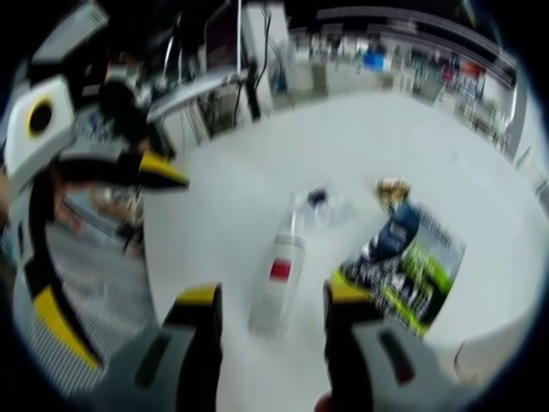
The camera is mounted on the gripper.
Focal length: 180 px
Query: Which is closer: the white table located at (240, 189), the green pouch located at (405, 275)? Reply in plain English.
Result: From the camera's viewpoint, the closer of the white table located at (240, 189) and the green pouch located at (405, 275) is the green pouch.
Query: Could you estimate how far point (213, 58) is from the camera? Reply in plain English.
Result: The photo places point (213, 58) at a depth of 17.2 inches.
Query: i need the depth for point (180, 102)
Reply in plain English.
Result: The camera is separated from point (180, 102) by 12.5 inches.
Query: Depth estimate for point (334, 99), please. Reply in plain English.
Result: The camera sees point (334, 99) at a depth of 20.0 inches.
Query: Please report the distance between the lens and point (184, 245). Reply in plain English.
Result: Measured from the camera, point (184, 245) is 8.0 inches away.
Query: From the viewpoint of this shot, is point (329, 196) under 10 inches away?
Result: Yep
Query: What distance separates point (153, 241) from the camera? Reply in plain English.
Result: Point (153, 241) sits 8.4 inches from the camera.
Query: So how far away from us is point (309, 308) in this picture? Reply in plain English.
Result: From the lens, point (309, 308) is about 5.4 inches away.
